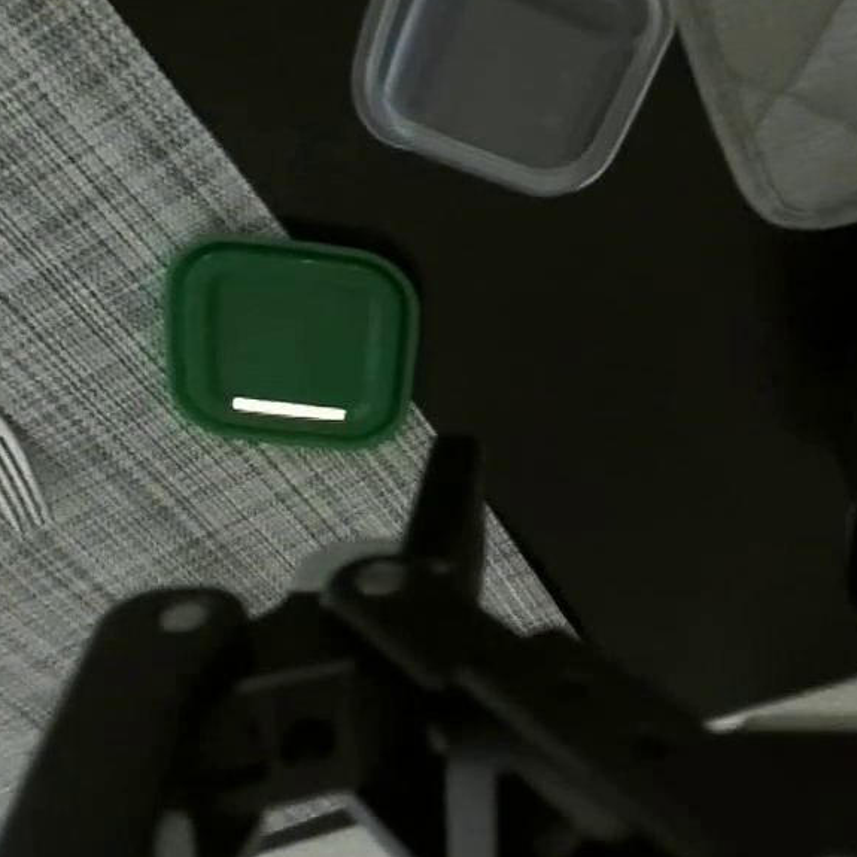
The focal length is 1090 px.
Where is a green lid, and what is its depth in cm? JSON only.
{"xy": [289, 312], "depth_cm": 40.6}
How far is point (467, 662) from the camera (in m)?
0.095
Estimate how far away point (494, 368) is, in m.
0.430
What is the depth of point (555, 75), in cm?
36.4
